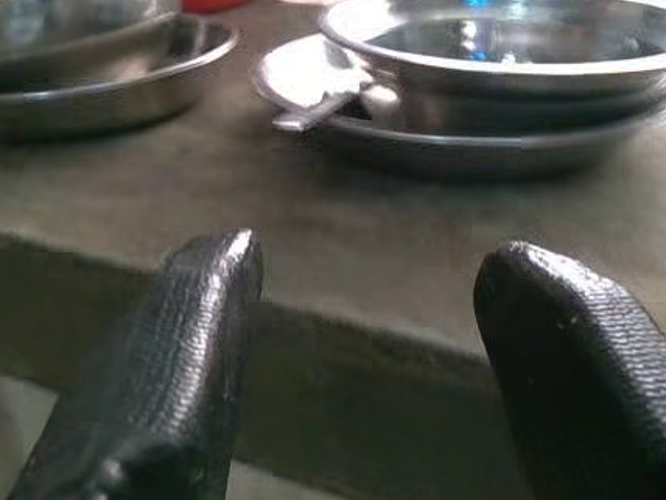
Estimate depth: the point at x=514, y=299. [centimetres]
~8.9 cm
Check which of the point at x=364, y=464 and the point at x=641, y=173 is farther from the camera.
the point at x=641, y=173
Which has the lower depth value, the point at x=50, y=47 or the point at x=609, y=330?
the point at x=609, y=330
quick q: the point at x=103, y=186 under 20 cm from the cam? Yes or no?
no
